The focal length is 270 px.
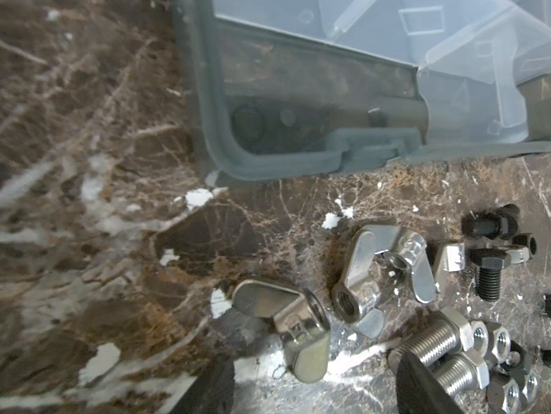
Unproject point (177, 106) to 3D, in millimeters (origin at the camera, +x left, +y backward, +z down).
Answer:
(36, -110, -36)

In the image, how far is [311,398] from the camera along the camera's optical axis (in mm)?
121

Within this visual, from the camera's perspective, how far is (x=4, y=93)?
9.1cm

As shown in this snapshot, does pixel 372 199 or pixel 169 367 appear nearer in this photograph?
pixel 169 367

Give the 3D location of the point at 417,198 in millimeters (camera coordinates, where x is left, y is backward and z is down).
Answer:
(-94, -165, -5)

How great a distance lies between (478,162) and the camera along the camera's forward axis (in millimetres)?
200

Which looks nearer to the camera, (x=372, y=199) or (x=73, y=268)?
(x=73, y=268)

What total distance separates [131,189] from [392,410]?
16.6 centimetres

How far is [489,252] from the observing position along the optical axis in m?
0.176

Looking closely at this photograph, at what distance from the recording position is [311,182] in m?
0.132

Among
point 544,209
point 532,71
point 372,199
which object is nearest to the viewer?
point 372,199

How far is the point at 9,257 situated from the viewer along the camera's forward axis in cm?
8.8

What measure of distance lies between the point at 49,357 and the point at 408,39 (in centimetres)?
19.1

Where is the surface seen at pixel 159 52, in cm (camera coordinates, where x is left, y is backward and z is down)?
(4.2, -10.9, -5.4)

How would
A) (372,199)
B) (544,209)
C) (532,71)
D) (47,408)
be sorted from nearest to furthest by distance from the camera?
(47,408), (372,199), (532,71), (544,209)

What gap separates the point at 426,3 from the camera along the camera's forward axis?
0.364 ft

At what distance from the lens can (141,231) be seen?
0.101 m

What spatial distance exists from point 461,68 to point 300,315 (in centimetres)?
15.3

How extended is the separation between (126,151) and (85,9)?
4.5 centimetres

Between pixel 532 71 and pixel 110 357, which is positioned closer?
pixel 110 357

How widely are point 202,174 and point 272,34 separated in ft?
0.226

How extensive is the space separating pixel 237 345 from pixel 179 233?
0.048 m

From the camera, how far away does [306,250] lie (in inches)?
5.01
